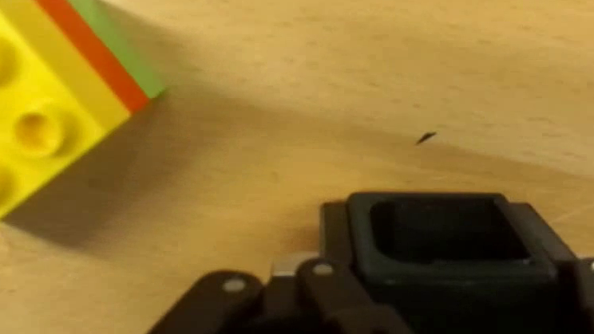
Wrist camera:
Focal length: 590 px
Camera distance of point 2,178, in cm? ~10.9 cm
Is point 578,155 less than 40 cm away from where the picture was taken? yes
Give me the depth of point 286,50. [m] ~0.160 m
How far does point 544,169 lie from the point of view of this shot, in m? ~0.171 m
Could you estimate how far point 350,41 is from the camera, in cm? ~16.0 cm
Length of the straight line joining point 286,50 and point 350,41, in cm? ~1.8 cm
